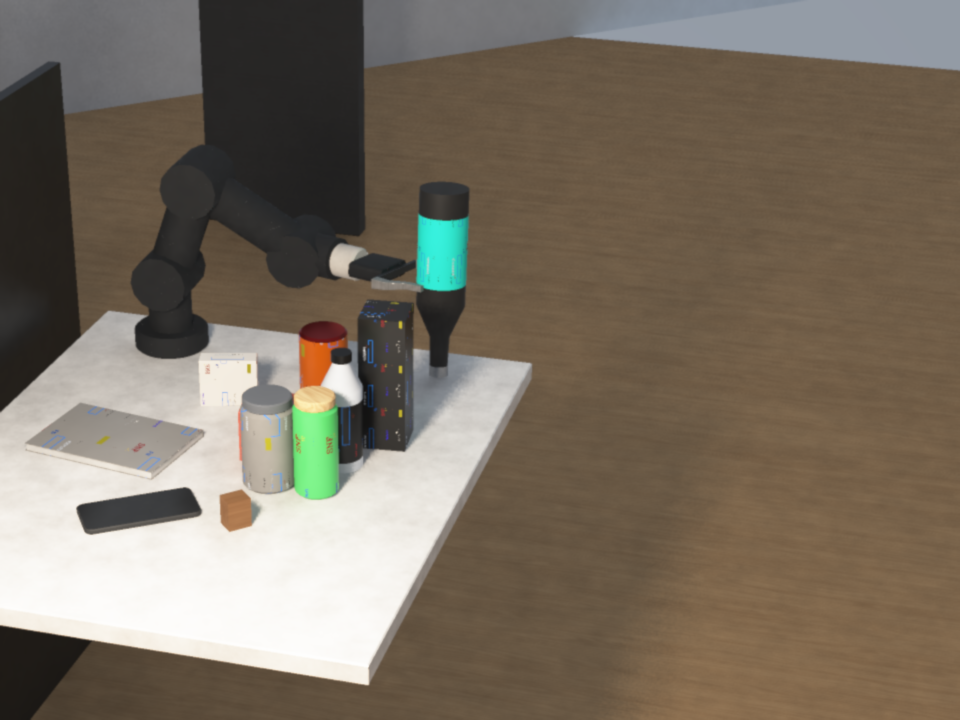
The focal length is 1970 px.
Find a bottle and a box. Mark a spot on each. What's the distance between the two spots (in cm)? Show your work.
Bottle: pixel (347, 409), depth ≈ 276.2 cm
Box: pixel (226, 377), depth ≈ 296.9 cm
Offset in the image plane ≈ 20.1 cm
Depth offset = 296.9 − 276.2 = 20.7 cm
Total distance = √(offset in the image plane² + depth offset²) = √(20.1² + 20.7²) = 28.9 cm
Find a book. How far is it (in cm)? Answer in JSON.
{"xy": [115, 440], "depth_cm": 285.7}
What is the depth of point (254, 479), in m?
2.733
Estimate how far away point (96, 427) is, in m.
2.892
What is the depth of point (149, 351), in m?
3.134
